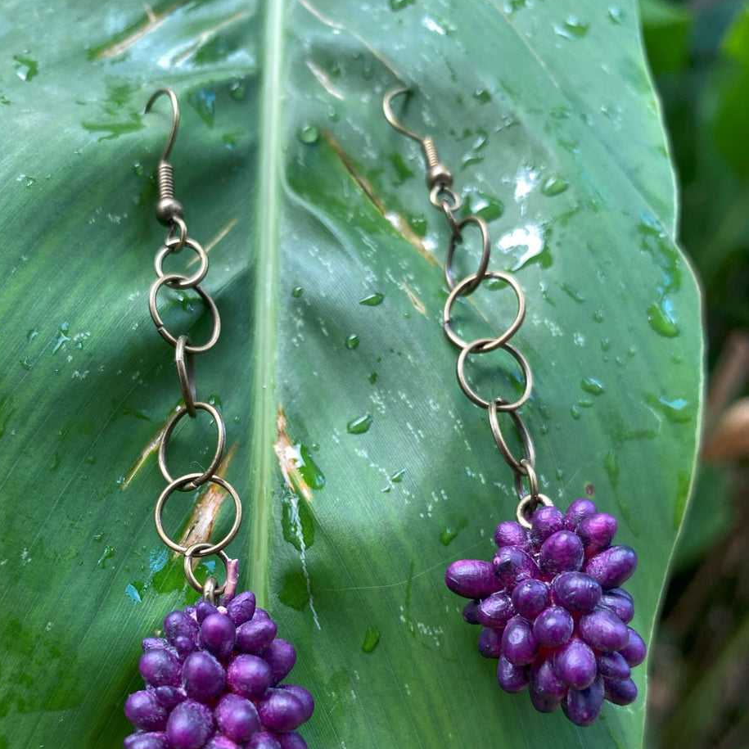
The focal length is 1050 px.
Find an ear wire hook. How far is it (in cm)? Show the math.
Location: (167, 176)
Opposite edges: (163, 85), (174, 250)
Apparent size = √((174 - 163)² + (250 - 85)²) = 165 px
True size ≈ 2.1 cm
Distance from the camera = focal length · true size / apparent size = 1050 · 2.1 / 165 = 13.4 cm
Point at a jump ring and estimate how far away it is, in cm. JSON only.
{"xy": [185, 488], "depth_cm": 12.3}
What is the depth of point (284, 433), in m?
0.127
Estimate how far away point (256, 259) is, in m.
0.135
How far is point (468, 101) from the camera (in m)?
0.145
